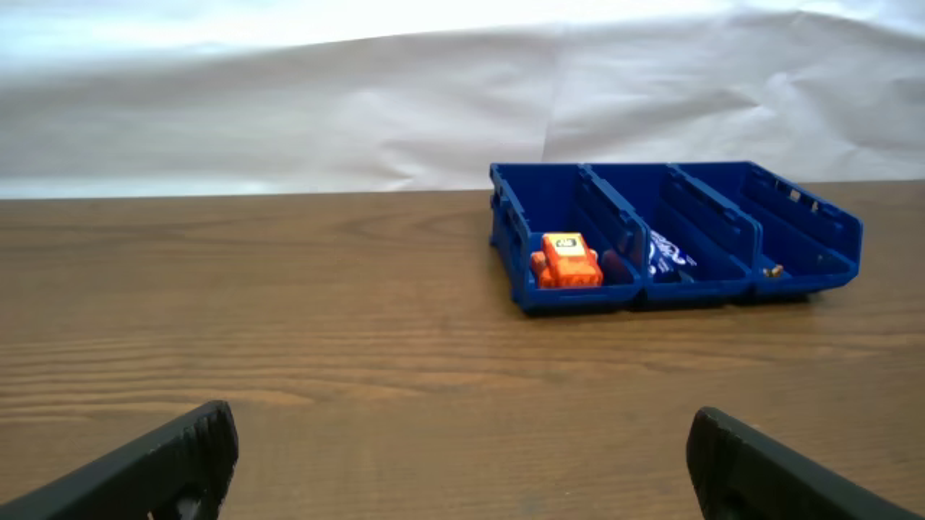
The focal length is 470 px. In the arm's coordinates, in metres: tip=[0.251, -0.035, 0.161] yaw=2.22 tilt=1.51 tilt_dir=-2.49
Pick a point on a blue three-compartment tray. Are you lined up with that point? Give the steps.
Blue three-compartment tray: pixel (733, 214)
Spot straight below the gripper: below the picture
Offset right in the picture: about 0.226 m
Offset up in the picture: about 0.319 m
Picture right, in the arm's axes = (cos(yaw), sin(yaw)) = (cos(2.22), sin(2.22)) = (-0.605, 0.797)
Picture up, in the arm's axes = (-sin(yaw), cos(yaw)) = (-0.797, -0.605)
Move = offset right * picture right + offset up * picture up = 0.226 * (-0.605, 0.797) + 0.319 * (-0.797, -0.605) = (-0.391, -0.013) m
Target = tip + move = (0.251, -0.035) + (-0.391, -0.013) = (-0.140, -0.048) m
Distance to move = sqrt((-0.391)^2 + (-0.013)^2) = 0.391 m
Lined up (within 0.02 m)? 0.391 >= 0.02, so no
